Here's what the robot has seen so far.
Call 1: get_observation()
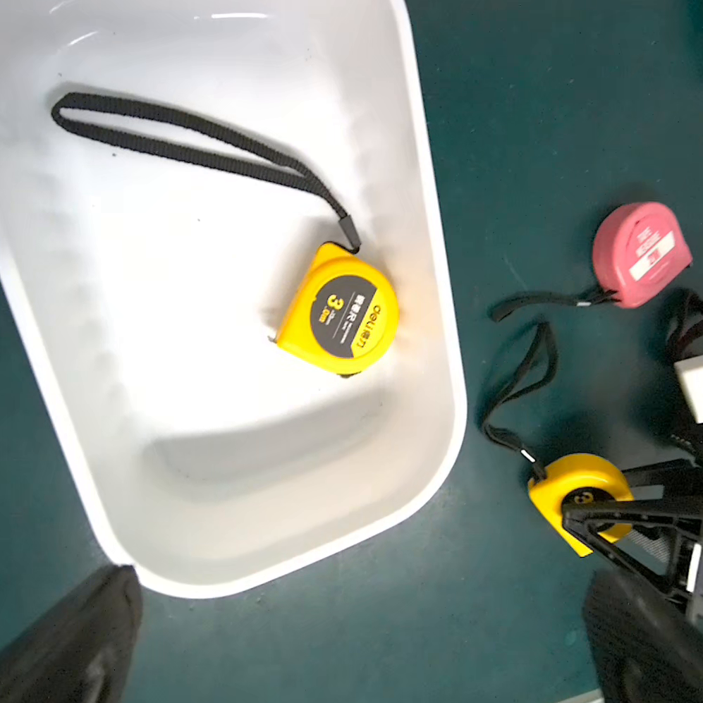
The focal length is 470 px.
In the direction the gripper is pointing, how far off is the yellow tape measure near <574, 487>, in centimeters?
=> 16.6 cm
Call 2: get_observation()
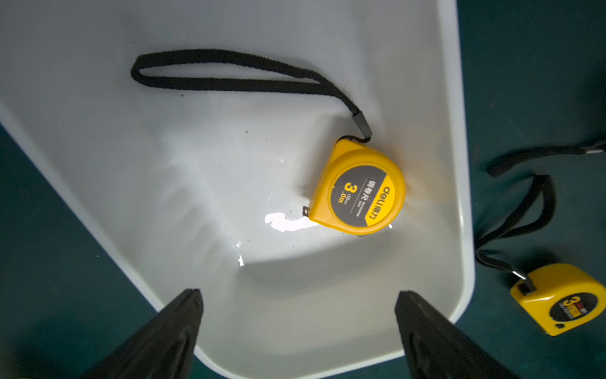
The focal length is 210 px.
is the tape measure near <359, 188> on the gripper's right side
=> Yes
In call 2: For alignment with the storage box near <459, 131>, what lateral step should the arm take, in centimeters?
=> 6.4 cm right
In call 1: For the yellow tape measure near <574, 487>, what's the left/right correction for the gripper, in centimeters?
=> 13.5 cm right
